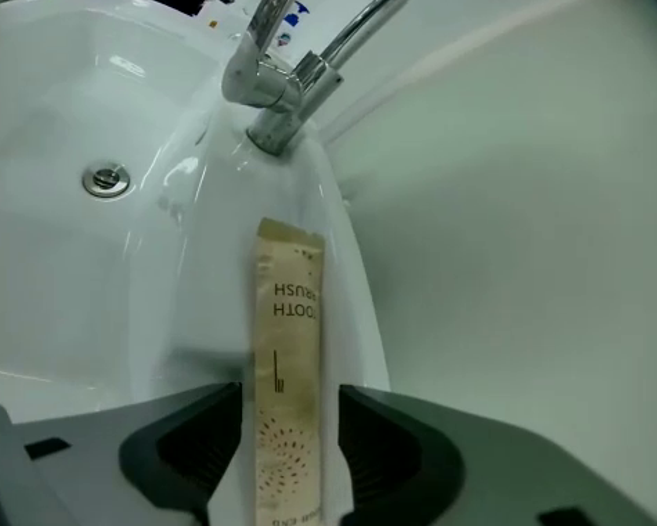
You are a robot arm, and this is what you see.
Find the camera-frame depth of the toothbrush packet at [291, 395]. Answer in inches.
Around 3.4 inches
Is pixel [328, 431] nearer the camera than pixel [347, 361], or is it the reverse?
Pixel [328, 431]
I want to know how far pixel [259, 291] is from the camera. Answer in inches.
Around 4.1 inches
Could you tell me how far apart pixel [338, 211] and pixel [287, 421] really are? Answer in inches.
Around 5.8 inches
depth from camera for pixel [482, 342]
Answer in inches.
Around 8.0 inches
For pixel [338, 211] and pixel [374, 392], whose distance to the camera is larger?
Pixel [338, 211]
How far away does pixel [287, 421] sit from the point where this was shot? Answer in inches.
Around 3.2 inches
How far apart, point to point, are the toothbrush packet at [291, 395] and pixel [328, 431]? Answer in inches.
Around 1.1 inches
